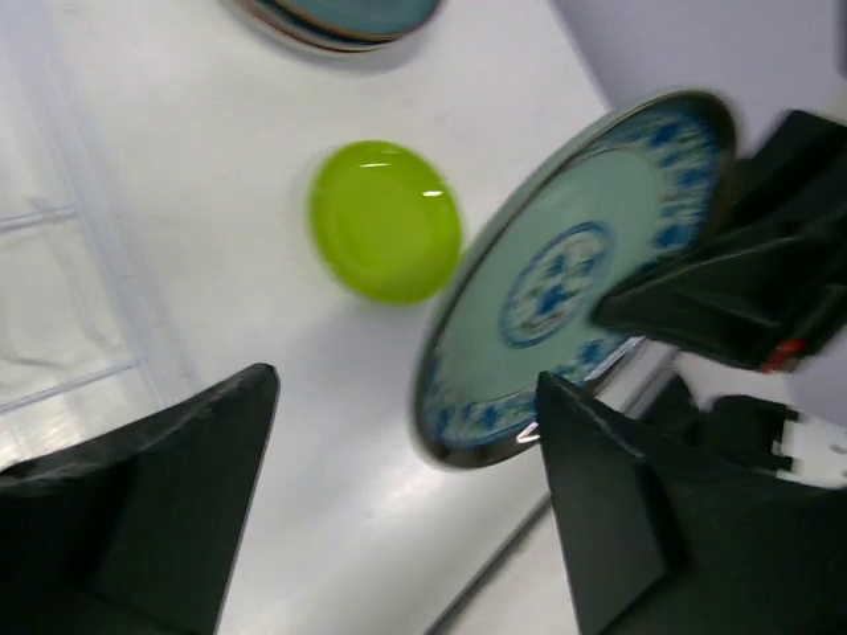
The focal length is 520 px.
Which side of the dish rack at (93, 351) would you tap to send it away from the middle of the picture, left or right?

Right

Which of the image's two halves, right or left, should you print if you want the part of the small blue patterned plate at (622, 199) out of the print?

Left

